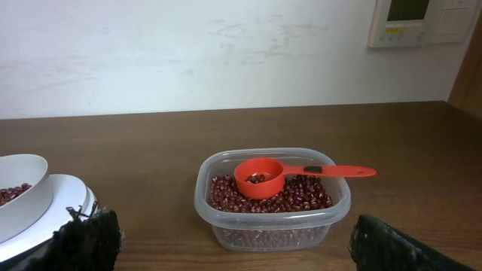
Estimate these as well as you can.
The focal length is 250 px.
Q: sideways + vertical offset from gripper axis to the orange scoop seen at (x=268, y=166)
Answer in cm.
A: 3.6 cm to the right, 9.2 cm down
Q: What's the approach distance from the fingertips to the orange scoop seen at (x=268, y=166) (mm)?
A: Around 190 mm
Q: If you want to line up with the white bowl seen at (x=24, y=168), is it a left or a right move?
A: Left
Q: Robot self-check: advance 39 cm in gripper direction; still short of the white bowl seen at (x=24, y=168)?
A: No
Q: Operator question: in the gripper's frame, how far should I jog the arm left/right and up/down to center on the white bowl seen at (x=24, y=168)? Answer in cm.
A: 27.5 cm to the left, 9.6 cm down
